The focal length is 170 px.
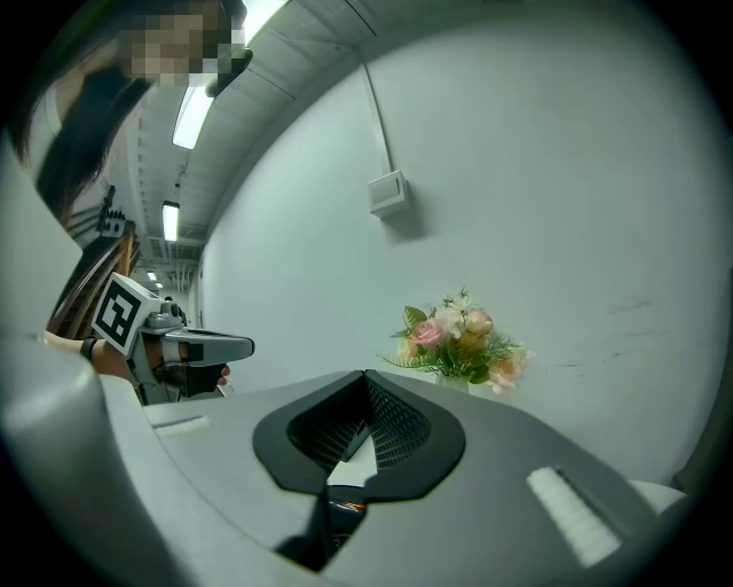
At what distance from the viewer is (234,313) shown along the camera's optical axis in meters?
1.075

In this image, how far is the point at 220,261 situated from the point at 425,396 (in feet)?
6.661

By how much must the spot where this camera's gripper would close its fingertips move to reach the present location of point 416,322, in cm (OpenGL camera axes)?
(7.3, 0.7, -12.0)

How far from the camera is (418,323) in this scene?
222mm

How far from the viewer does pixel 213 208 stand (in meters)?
1.974

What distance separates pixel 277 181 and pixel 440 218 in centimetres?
85.6

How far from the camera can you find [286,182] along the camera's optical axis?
27.33 inches

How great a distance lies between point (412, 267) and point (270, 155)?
121.2 centimetres

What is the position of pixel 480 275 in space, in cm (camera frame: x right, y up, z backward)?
(20.6, 2.4, -28.3)

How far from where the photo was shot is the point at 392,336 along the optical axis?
0.366 m

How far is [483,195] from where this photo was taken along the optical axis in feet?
0.899

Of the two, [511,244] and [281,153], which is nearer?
[511,244]

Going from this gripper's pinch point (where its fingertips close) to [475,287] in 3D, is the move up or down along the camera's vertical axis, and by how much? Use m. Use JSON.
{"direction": "up", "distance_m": 0.056}

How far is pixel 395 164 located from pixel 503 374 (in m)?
0.484

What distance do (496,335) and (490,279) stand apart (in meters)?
0.102

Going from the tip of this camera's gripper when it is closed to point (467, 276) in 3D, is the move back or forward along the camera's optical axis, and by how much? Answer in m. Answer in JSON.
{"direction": "forward", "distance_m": 0.190}

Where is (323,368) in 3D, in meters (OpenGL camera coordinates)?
(-0.139, -0.252, -0.509)

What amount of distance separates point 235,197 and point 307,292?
151.5 cm

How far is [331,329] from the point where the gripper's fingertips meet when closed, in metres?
0.403

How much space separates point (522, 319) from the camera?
237 mm

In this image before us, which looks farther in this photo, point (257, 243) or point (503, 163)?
point (257, 243)

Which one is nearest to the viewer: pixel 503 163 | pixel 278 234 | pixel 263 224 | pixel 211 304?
pixel 503 163

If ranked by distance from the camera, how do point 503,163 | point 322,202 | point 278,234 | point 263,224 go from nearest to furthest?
point 503,163, point 322,202, point 278,234, point 263,224

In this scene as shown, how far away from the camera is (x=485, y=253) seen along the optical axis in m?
0.278

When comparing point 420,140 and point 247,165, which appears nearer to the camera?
point 420,140

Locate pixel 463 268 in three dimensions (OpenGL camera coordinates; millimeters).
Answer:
(181, 38, -302)

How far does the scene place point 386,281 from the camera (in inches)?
15.54
